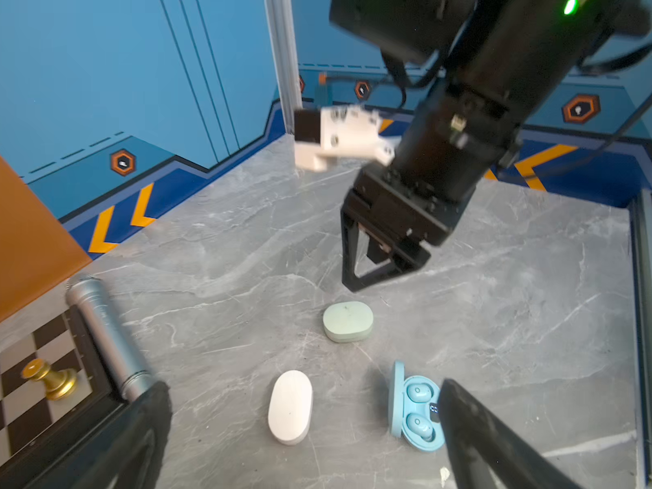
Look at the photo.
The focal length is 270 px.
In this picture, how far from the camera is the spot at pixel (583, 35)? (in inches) approximately 5 in
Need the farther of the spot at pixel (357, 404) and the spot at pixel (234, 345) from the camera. the spot at pixel (234, 345)
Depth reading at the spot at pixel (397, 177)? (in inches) approximately 7 in
